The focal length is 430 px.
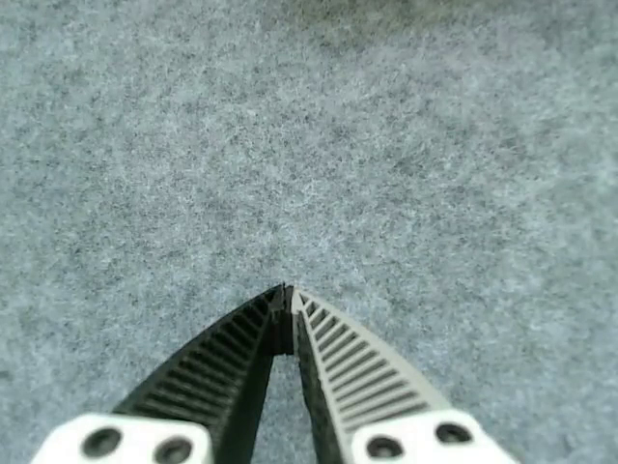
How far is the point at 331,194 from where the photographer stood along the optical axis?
133mm

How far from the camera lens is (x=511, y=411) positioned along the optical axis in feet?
0.398

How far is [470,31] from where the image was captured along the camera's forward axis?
0.424 feet

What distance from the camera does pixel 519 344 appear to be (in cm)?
12.2

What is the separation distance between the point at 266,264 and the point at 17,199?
0.090 meters

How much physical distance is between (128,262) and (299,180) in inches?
2.43

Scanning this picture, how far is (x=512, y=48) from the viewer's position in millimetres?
127

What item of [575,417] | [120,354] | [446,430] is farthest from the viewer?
[120,354]

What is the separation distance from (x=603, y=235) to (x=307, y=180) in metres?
0.084

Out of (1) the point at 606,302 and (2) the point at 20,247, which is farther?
(2) the point at 20,247

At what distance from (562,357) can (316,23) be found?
121 millimetres

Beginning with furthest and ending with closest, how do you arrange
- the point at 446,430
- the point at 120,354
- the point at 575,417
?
1. the point at 120,354
2. the point at 575,417
3. the point at 446,430

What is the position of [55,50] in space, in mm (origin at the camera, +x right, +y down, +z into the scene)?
(-87, -62, 150)

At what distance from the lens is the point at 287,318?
0.391ft

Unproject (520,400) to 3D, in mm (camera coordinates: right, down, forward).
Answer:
(59, 47, 121)

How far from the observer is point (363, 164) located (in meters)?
0.132

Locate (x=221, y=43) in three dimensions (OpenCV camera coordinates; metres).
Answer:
(-0.028, -0.061, 0.141)

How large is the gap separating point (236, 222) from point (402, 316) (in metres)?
0.058

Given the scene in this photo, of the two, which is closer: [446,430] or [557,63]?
[446,430]

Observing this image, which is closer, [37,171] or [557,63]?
[557,63]

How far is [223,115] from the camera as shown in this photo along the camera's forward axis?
0.139 metres

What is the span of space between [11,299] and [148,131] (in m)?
0.073

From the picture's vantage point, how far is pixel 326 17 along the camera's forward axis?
5.36 inches
